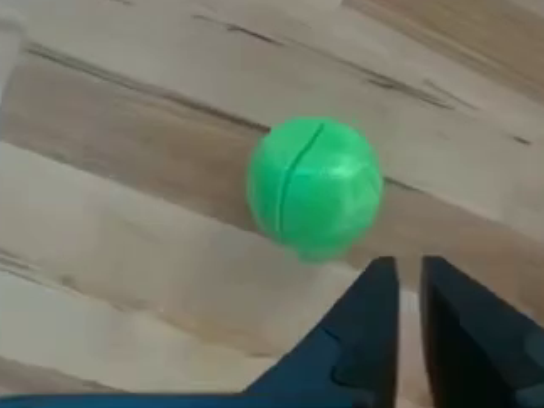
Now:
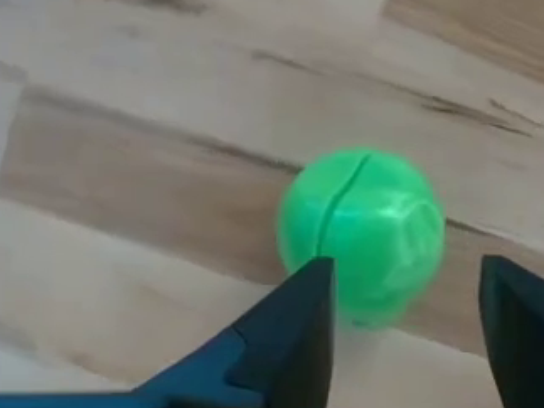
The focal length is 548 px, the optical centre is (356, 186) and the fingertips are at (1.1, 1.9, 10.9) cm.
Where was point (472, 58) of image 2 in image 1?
[415, 44]
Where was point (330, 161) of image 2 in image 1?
[293, 125]
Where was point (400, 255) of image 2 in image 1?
[345, 207]
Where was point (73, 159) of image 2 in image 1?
[65, 107]
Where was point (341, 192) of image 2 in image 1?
[301, 153]
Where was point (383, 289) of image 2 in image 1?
[329, 233]
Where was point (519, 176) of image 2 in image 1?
[445, 144]
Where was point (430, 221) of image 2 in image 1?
[371, 180]
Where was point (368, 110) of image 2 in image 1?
[323, 81]
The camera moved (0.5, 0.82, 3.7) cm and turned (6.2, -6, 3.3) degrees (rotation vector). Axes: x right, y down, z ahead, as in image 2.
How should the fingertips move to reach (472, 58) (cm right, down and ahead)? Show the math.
Same point in image 1: (415, 44)
Lens distortion: small
Without the rotation = (415, 44) rotated by (-6.2, 6, -3.3) degrees = (465, 99)
Shift in y = 99 - 58 = 41 px
Pixels from centre = 99 - 186 = -87 px
Depth = (focal length * move down - pixels from centre * move ahead) / shift = (548 * 0.82 - (-87) * 3.7) / 41 = (449.36 - (-321.9)) / 41 = 771.26 / 41 = 18.8 cm
Right of the camera = (x - centre x) * depth / focal length = (472 - 356) * 18.8 / 548 = 4.0 cm
Down from the camera = (y - centre y) * depth / focal length = (58 - 186) * 18.8 / 548 = -4.4 cm
From the fingertips = (right, down, depth) - fingertips = (4.0, -4.4, 18.8) - (1.1, 1.9, 10.9) = (2.9, -6.3, 7.9) cm
Would closing now pinch that exact spot? no
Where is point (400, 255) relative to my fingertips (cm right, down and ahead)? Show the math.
Same point in image 1: (345, 207)
Lens distortion: small
Without the rotation = (345, 207) rotated by (-6.2, 6, -3.3) degrees = (406, 266)
Shift in y = 266 - 255 = 11 px
Pixels from centre = 266 - 186 = 80 px
Depth = (focal length * move down - pixels from centre * move ahead) / shift = (548 * 0.82 - 80 * 3.7) / 11 = (449.36 - 296) / 11 = 153.36 / 11 = 13.9 cm
Right of the camera = (x - centre x) * depth / focal length = (400 - 356) * 13.9 / 548 = 1.1 cm
Down from the camera = (y - centre y) * depth / focal length = (255 - 186) * 13.9 / 548 = 1.8 cm
From the fingertips = (right, down, depth) - fingertips = (1.1, 1.8, 13.9) - (1.1, 1.9, 10.9) = (0.0, -0.1, 3.0) cm
Would closing now pinch that exact spot? no
